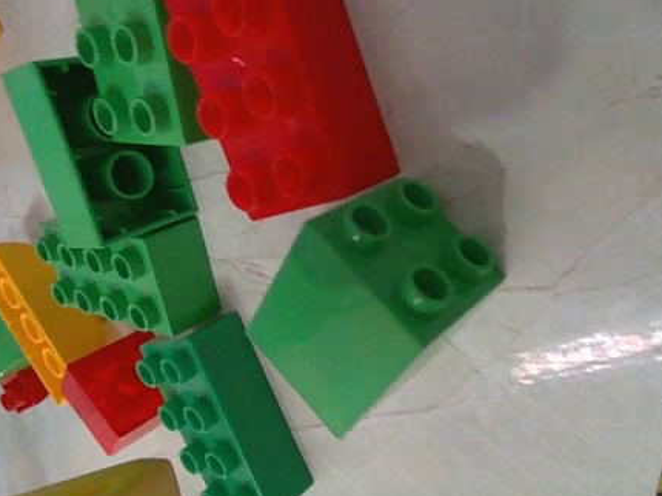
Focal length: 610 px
[request] Would a small move of the gripper to the camera's left take it farther from the yellow brick at (53, 335)?
[reply] no
[request] Between the small green lego at (220, 404) and the yellow brick at (53, 335), which has the larger pixel column number, counting from the image's left edge: the small green lego at (220, 404) or the yellow brick at (53, 335)?
[reply] the small green lego
